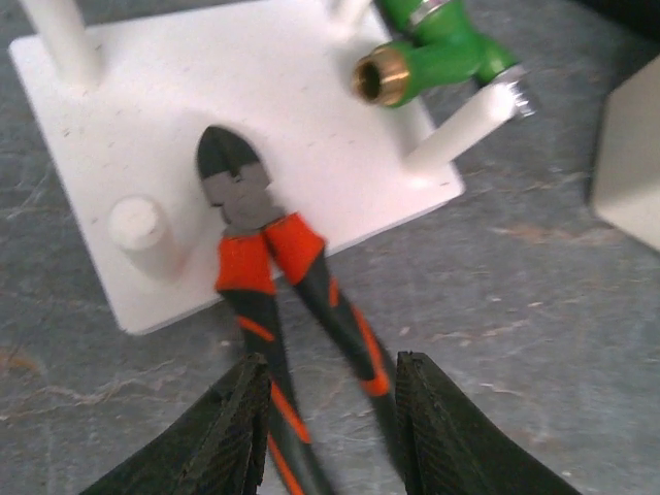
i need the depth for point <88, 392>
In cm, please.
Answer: 14.6 centimeters
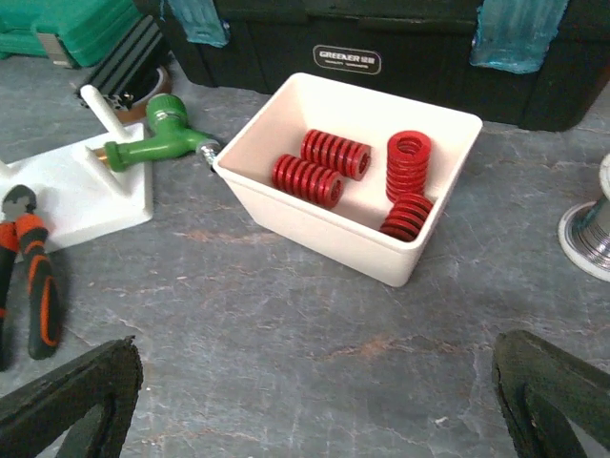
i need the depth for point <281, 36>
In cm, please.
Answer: 31.6 centimeters
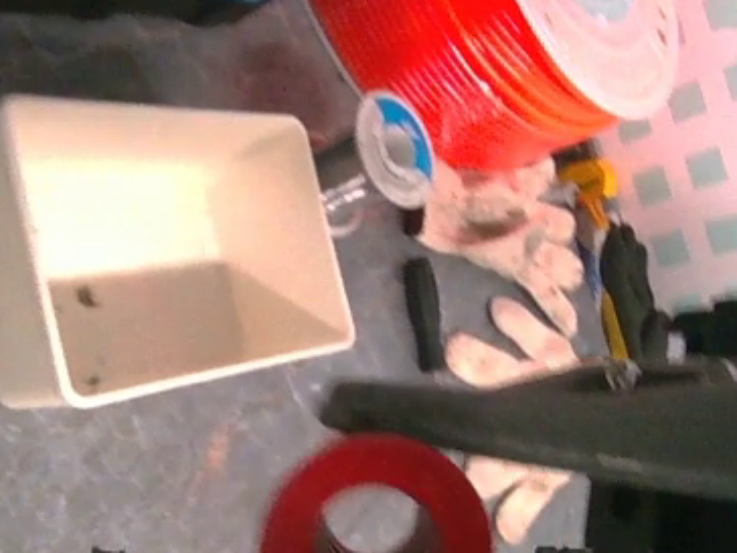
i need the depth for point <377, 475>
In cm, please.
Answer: 9.9 centimeters
